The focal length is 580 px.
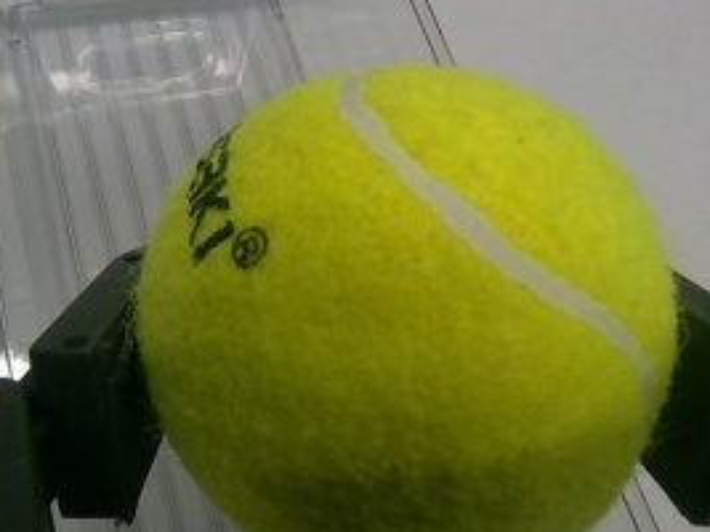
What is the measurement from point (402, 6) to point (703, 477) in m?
0.209

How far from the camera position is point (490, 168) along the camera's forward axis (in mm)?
45

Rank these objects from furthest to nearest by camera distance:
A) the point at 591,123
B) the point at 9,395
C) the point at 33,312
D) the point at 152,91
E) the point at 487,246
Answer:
1. the point at 591,123
2. the point at 152,91
3. the point at 33,312
4. the point at 9,395
5. the point at 487,246

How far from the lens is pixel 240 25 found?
211mm

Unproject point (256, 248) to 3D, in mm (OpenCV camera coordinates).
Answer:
(-8, -1, 45)

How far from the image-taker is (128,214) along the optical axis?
0.176m

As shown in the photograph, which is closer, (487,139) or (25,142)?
(487,139)

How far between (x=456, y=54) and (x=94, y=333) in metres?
0.202

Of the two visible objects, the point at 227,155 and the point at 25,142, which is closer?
the point at 227,155

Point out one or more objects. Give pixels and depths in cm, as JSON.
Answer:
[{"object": "yellow tennis ball", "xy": [408, 323], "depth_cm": 4.2}]

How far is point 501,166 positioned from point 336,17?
202 millimetres

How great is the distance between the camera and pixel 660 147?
0.809 feet

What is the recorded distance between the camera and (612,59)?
257mm

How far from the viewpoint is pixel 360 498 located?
0.047 m

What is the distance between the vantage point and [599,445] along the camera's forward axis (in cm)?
4.9

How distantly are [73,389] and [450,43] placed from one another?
0.211m

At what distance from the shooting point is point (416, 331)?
0.138ft

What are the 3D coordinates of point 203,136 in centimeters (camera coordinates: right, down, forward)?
(-5.1, -4.3, 19.1)
